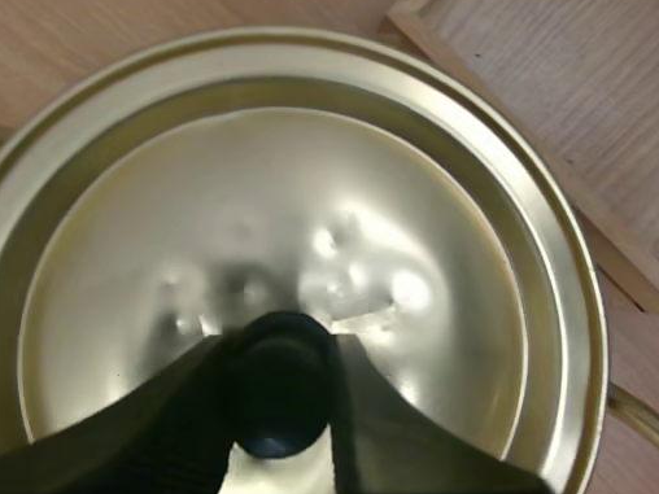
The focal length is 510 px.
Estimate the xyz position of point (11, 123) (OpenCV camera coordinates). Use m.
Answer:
(-0.123, -0.048, 0.192)

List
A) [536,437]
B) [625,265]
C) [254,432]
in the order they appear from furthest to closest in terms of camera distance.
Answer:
1. [625,265]
2. [536,437]
3. [254,432]

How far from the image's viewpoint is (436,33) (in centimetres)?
19.0

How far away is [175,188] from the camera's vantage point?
5.09 inches

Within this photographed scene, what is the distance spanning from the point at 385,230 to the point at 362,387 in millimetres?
50

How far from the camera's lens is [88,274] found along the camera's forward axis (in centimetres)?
13.1

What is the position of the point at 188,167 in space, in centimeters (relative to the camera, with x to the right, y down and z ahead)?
(-3.6, -2.0, 12.9)

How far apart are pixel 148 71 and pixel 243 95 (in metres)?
0.02

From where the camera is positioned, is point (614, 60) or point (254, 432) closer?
point (254, 432)

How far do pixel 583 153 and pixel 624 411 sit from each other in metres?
0.10

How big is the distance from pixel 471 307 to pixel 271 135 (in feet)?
0.23

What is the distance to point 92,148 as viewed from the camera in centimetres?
12.6

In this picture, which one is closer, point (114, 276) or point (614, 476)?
point (114, 276)

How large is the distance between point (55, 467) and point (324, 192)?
86 mm

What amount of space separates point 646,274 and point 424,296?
4.01 inches

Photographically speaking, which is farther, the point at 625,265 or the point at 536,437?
the point at 625,265

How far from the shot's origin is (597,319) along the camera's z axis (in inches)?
5.18

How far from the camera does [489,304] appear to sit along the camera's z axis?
5.37 inches

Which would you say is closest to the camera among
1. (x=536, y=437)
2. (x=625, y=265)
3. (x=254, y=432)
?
(x=254, y=432)

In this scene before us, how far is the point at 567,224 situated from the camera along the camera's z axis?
131 millimetres

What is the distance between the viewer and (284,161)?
0.13m

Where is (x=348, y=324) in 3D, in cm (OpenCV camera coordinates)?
(0.5, 2.1, 13.6)

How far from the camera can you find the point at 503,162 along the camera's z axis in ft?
0.42
